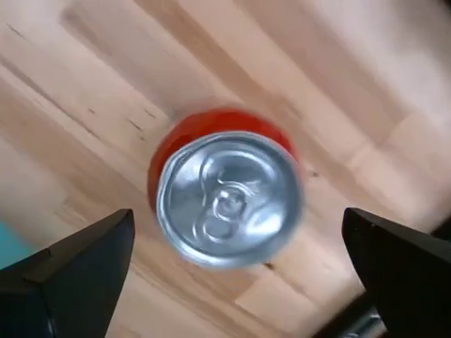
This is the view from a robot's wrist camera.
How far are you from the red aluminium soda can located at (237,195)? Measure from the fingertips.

About 9 millimeters straight-line.

